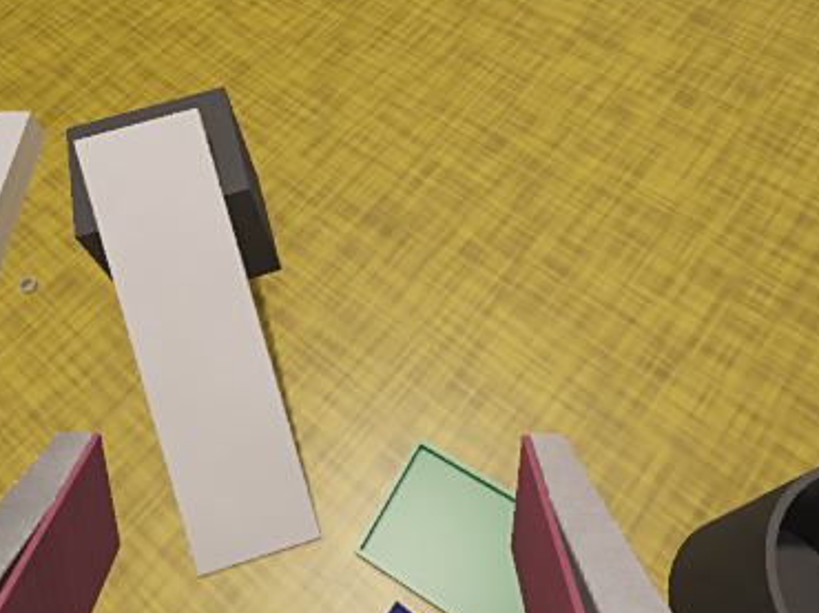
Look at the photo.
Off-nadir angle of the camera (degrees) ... 26°
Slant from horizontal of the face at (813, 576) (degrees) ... 0°
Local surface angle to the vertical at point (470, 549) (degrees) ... 90°
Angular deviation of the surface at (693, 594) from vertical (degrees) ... 0°
